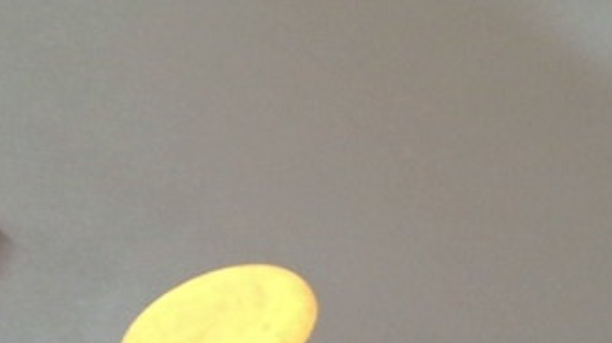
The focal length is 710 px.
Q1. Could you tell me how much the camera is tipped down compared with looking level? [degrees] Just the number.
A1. 51

